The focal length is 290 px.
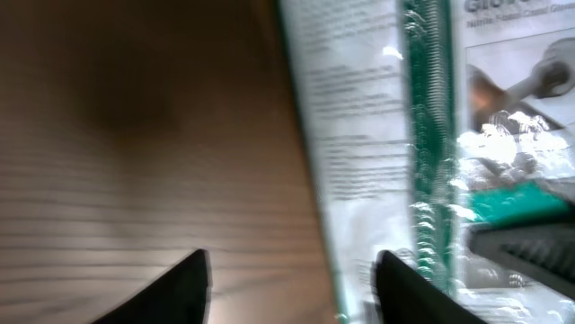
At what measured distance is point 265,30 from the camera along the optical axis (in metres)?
0.16

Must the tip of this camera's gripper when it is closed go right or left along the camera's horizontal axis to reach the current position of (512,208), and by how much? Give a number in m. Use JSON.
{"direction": "right", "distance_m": 0.118}

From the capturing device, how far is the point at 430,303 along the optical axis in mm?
61

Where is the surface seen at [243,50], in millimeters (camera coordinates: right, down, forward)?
(-25, -60, 157)

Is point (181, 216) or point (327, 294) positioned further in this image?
point (327, 294)

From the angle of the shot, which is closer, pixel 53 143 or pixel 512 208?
pixel 53 143

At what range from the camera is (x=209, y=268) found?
0.17 meters

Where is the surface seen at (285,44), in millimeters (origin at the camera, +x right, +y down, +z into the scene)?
(-3, -67, 166)

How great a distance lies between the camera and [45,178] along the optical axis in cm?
13.0

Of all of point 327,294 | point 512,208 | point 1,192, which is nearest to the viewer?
point 1,192

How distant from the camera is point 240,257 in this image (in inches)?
6.85

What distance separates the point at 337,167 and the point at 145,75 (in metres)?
0.12

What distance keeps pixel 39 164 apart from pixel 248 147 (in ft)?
0.32

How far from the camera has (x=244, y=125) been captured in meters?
0.16

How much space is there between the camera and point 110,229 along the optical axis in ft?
0.47

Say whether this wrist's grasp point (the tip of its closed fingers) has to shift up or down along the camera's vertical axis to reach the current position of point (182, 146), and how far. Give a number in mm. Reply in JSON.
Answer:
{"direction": "up", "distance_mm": 42}

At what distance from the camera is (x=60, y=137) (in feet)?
0.43

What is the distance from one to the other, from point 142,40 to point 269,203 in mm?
108

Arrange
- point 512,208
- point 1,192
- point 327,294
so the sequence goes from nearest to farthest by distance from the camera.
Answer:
point 1,192 → point 512,208 → point 327,294

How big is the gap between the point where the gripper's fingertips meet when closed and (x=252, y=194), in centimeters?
8.0

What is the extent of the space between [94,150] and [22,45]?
50 millimetres

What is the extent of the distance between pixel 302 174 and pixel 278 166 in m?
0.02

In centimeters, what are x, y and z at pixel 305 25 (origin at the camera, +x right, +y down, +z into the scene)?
(0.9, -7.9, 16.8)

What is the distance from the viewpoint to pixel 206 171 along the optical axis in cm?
15.9

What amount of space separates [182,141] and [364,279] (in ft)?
0.53

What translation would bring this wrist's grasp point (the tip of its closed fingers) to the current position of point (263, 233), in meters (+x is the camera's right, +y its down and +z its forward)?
(-0.015, 0.010, 0.083)
